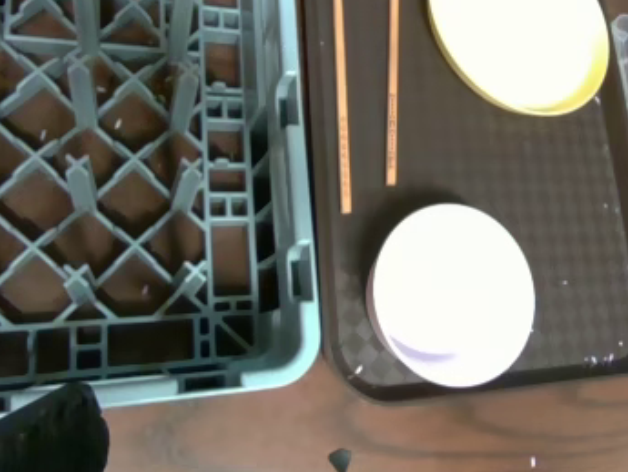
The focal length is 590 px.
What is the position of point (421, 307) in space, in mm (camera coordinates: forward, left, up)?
(422, -78, -51)

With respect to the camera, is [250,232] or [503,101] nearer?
[250,232]

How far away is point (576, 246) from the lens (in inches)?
18.76

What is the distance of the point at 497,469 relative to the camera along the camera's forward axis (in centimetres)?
41.9

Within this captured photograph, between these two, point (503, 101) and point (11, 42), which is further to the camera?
point (503, 101)

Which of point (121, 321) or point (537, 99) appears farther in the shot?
point (537, 99)

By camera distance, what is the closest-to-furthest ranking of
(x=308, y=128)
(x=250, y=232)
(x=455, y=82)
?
1. (x=250, y=232)
2. (x=308, y=128)
3. (x=455, y=82)

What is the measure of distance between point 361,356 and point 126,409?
0.15 metres

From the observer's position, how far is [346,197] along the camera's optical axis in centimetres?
42.5

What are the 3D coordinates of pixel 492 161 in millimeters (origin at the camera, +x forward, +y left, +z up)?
(470, -146, 61)

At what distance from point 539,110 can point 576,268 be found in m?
0.14

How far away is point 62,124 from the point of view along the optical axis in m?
0.38

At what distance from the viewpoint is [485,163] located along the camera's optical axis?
467 mm

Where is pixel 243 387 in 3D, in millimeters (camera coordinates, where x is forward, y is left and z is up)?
(285, 32, -70)

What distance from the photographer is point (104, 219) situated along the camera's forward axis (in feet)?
1.19

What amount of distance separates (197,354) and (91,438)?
26.8 centimetres

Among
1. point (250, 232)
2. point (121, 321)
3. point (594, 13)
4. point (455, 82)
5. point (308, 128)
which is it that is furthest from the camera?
point (594, 13)

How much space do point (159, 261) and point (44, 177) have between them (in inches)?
3.28

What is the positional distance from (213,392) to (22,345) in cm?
13.2

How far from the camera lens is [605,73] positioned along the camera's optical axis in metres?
0.52

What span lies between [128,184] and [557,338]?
33.6 centimetres

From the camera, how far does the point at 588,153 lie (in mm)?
501

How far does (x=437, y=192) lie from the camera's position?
1.476 feet
